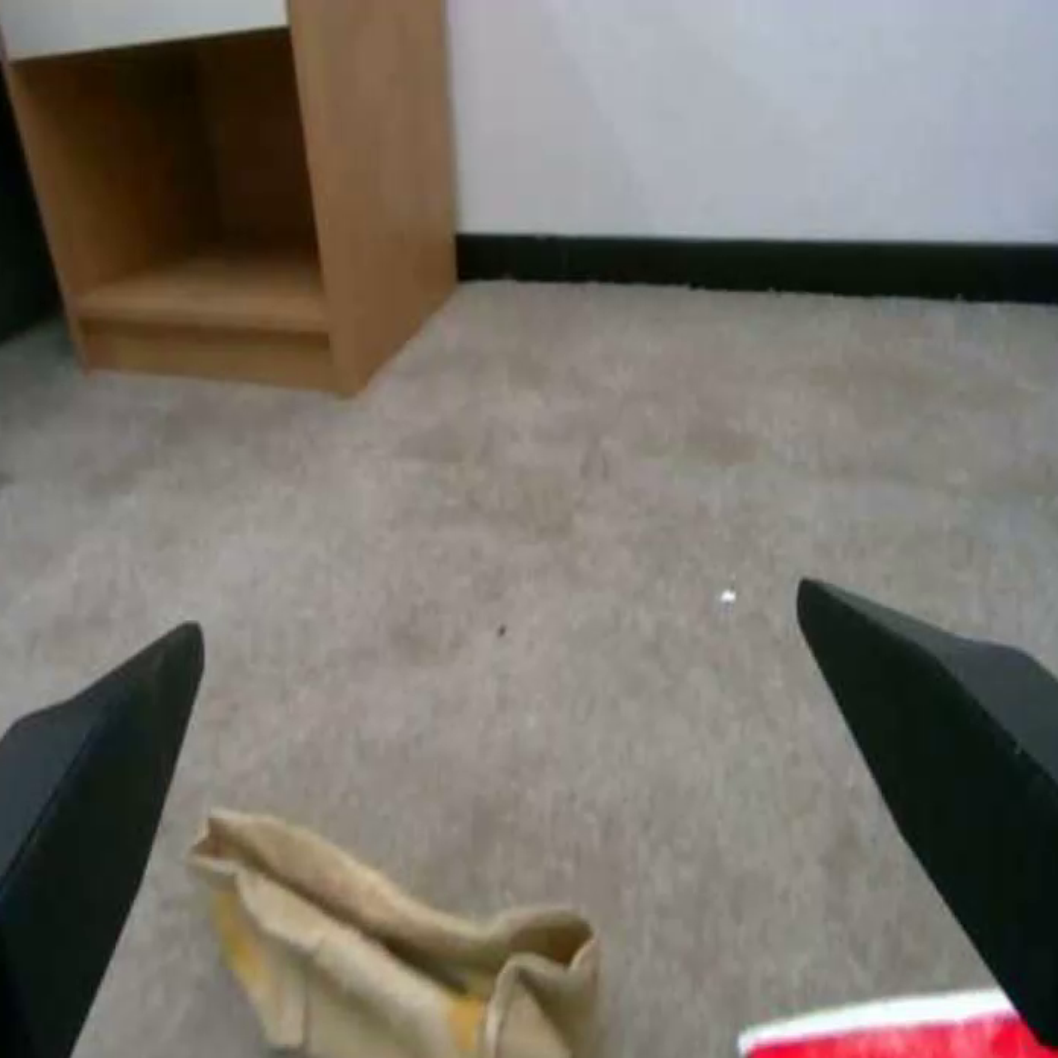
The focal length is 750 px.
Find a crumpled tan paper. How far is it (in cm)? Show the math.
Position in the image: (399, 975)
Endpoints: (214, 920), (593, 1039)
Span in pixels = √((593 − 214)² + (1039 − 920)²) = 397 px
True span ≈ 16.8 cm
Distance = focal length × true span / span in pixels = 750 × 16.8 / 397 = 31.7 cm
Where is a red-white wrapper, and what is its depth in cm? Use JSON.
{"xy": [917, 1034], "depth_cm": 27.9}
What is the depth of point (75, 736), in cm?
9.3
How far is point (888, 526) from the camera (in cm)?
54.3
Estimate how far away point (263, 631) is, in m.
0.53
